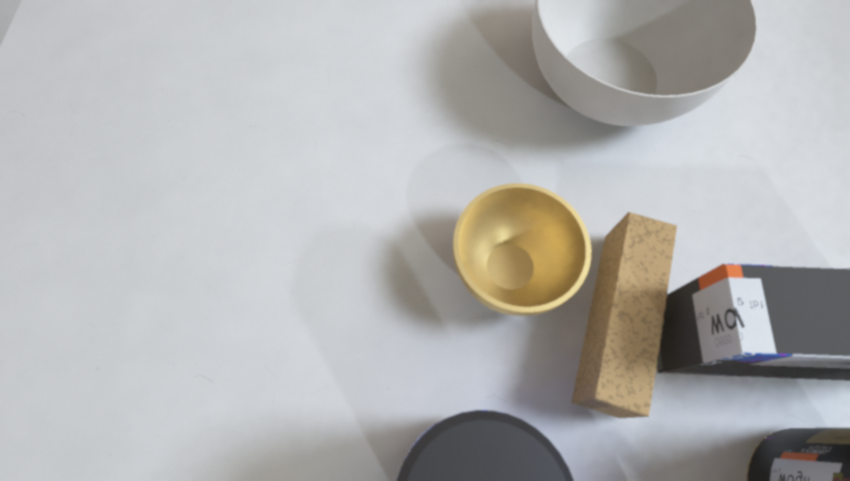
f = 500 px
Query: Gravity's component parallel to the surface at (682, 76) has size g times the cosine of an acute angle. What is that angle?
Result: 43°.
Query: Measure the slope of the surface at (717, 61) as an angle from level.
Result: 69°.
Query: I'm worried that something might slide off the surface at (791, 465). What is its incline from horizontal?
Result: 90°.
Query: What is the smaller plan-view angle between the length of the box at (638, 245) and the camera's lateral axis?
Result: 72°.
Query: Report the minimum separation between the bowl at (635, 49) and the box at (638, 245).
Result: 6.7 cm.
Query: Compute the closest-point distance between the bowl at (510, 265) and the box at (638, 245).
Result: 1.7 cm.
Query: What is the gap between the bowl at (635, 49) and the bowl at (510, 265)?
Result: 6.9 cm.
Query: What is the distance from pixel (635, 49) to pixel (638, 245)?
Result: 19.5 cm.
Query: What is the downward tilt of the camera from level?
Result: 69°.
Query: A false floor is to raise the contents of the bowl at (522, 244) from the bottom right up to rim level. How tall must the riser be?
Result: 4.3 cm.
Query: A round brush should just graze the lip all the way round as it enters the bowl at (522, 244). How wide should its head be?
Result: 7.7 cm.
